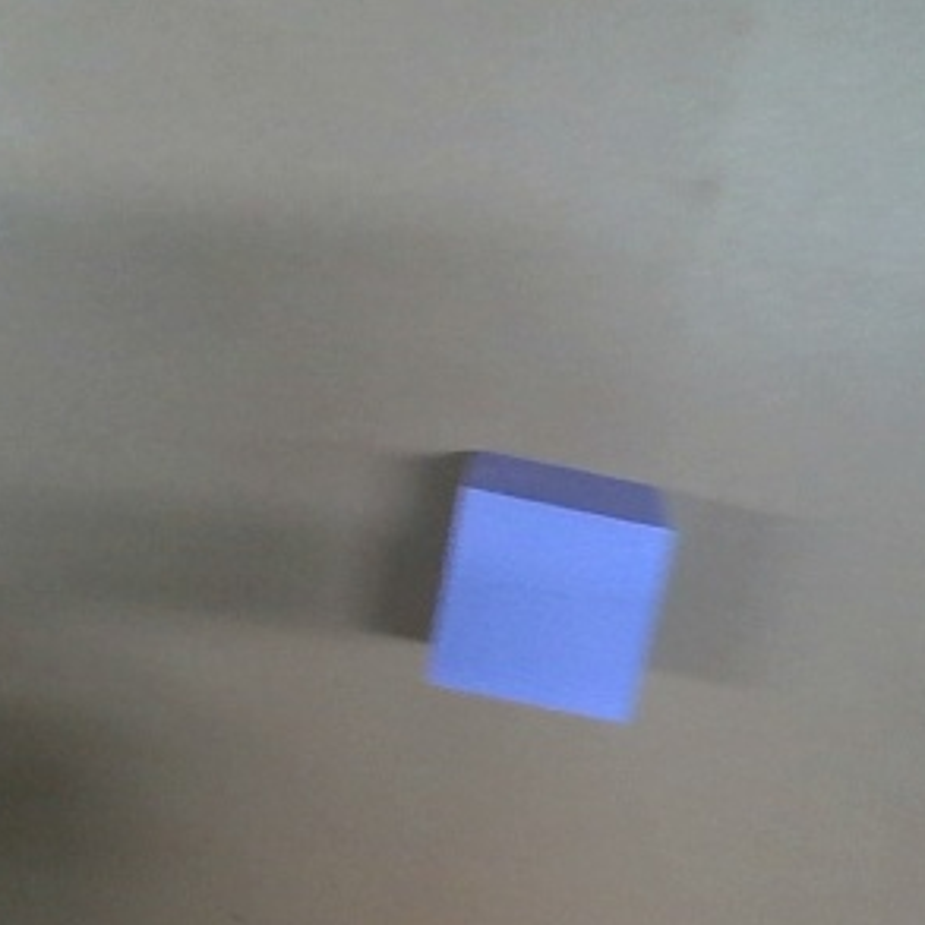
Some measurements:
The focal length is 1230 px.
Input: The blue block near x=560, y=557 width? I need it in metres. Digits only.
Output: 0.060
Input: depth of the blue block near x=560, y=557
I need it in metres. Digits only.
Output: 0.337
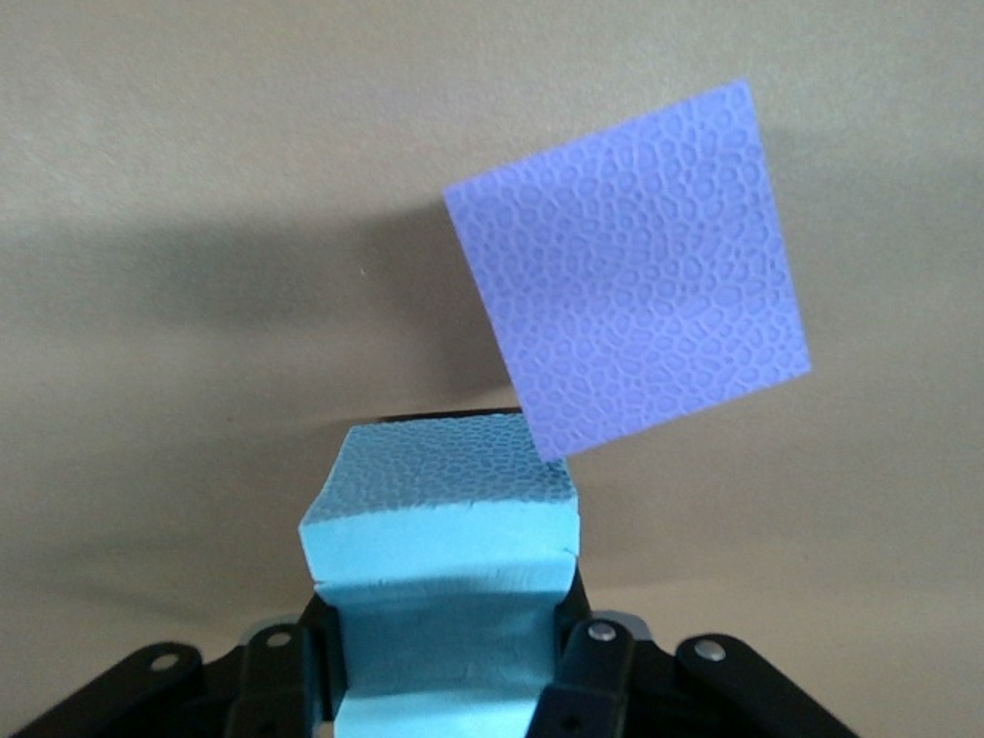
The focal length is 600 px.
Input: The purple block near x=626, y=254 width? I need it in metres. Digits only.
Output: 0.054
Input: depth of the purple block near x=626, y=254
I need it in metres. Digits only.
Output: 0.108
